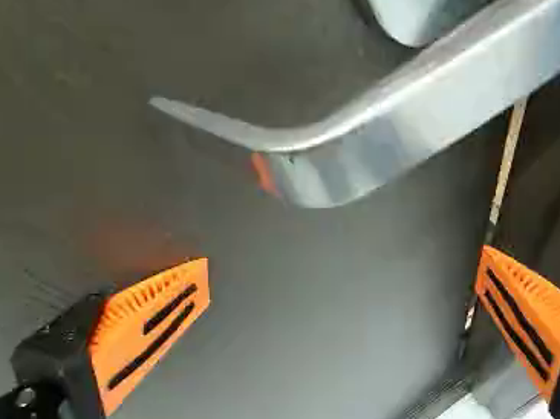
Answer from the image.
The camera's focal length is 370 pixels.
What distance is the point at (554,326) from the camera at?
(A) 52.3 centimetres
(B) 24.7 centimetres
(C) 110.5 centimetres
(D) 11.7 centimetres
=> D
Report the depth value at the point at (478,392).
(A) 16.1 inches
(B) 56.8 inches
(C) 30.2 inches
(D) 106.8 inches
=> C
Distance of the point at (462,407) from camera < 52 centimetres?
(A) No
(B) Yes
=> A
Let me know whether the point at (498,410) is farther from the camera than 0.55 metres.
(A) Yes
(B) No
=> A
